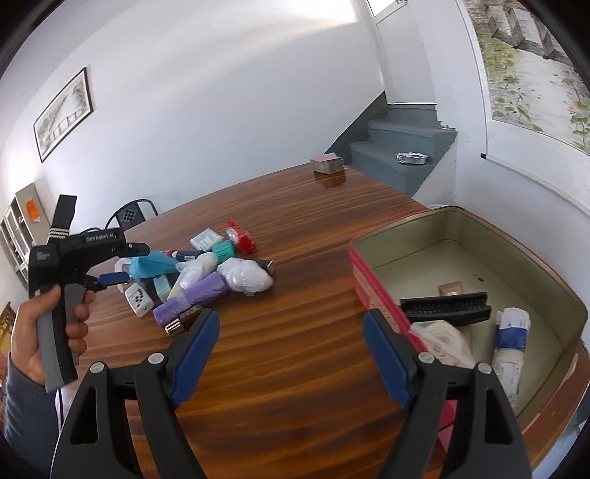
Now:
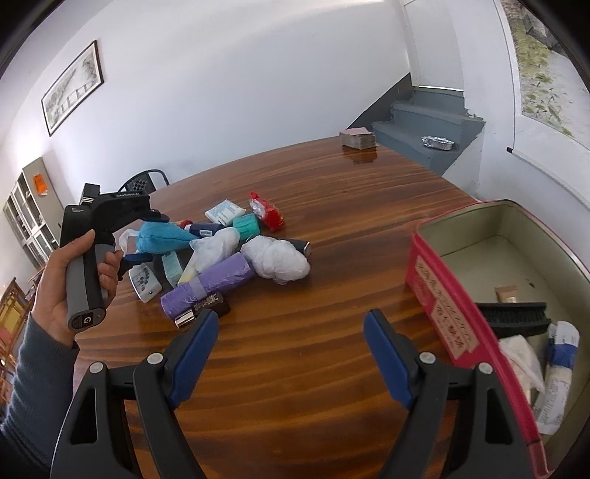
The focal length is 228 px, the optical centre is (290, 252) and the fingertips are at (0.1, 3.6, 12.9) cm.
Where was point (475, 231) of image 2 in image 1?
[421, 238]
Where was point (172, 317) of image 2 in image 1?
[163, 326]
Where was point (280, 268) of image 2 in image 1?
[246, 282]
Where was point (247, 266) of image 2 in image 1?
[222, 282]
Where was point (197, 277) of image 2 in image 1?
[182, 293]
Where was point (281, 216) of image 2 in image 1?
[252, 240]
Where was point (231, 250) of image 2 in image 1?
[209, 270]
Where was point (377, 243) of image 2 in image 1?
[331, 257]
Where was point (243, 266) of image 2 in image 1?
[219, 282]
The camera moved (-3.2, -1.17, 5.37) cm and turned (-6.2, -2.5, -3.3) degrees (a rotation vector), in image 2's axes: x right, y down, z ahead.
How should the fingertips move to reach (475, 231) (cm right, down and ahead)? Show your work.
In image 1: (421, 238)
Lens distortion: too large to triangulate
Depth ≈ 20.0 cm
Right of the camera ≈ 21.7 cm
Down from the camera ≈ -2.4 cm
Offset = (right, down, depth) − fingertips = (21.7, -2.4, 20.0) − (0.1, 3.6, 12.9) = (21.6, -6.0, 7.1) cm
Between the fingers? no
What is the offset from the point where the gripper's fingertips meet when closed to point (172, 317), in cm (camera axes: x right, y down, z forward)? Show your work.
In image 1: (163, 326)
Lens distortion: too large to triangulate
Depth ≈ 21.4 cm
Right of the camera ≈ -12.8 cm
Down from the camera ≈ 7.1 cm
Offset = (right, down, depth) − fingertips = (-12.8, 7.1, 21.4) − (0.1, 3.6, 12.9) = (-12.9, 3.5, 8.5) cm
Between the fingers? no
